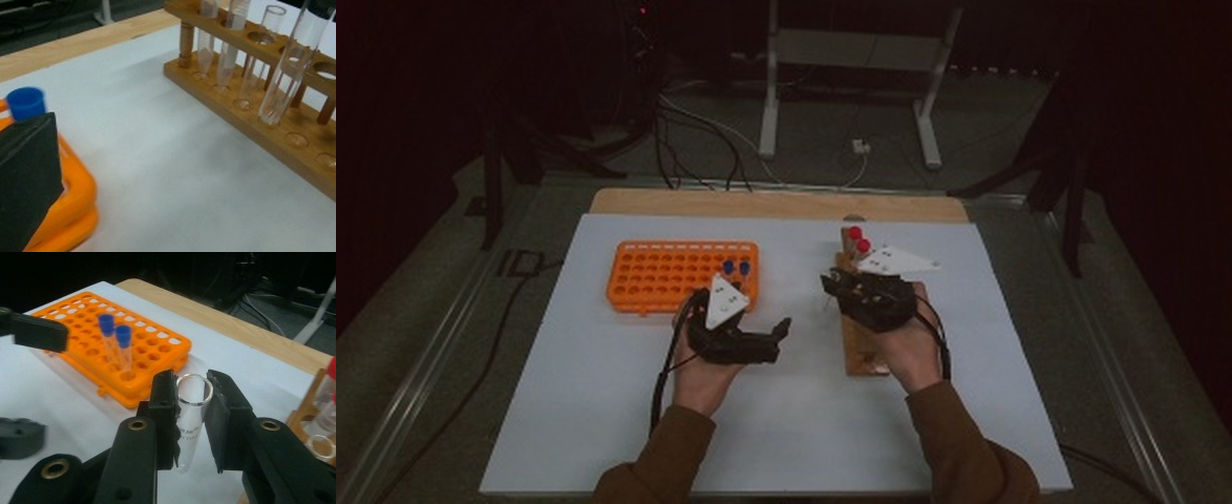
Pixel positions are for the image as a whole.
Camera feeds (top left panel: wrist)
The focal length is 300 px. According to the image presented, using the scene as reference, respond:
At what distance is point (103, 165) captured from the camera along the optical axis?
25.3 cm

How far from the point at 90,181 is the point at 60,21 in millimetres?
1904

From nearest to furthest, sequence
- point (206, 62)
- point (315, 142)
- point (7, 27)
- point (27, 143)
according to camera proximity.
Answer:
point (27, 143)
point (315, 142)
point (206, 62)
point (7, 27)

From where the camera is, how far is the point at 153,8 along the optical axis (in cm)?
199.4

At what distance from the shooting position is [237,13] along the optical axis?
0.246 meters

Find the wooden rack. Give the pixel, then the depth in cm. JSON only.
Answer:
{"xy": [310, 136], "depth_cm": 26.0}

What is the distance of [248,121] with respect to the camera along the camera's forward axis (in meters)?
0.273

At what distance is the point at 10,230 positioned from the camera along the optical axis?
0.068m

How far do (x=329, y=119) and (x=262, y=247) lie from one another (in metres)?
0.140

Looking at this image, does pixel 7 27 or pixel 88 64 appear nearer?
pixel 88 64

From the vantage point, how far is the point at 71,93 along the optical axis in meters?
0.323

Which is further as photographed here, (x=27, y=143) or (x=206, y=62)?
(x=206, y=62)

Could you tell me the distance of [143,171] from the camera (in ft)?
0.818

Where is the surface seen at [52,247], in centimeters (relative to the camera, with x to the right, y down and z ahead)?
(-6.8, 7.1, 18.0)

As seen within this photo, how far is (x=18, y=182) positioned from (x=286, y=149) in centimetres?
22.2

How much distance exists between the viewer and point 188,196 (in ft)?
0.762

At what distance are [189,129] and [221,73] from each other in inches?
2.47

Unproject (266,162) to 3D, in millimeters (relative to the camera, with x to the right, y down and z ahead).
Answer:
(84, 31, 257)
